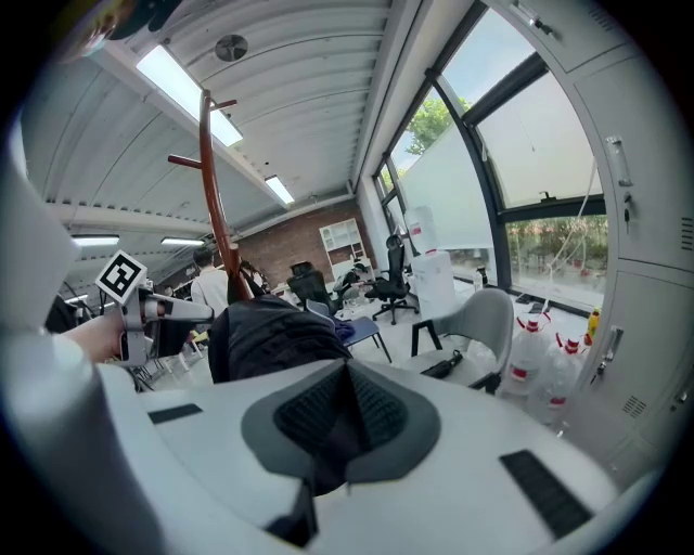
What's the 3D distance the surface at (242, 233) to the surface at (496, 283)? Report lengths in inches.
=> about 215.9 inches
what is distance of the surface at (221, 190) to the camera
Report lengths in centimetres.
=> about 225.0 centimetres
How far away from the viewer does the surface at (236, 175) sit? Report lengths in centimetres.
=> about 208.5 centimetres
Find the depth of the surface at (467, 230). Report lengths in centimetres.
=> about 149.9 centimetres
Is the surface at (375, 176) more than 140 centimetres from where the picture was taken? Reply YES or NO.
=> YES
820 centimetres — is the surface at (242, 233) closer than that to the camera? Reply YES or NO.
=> YES
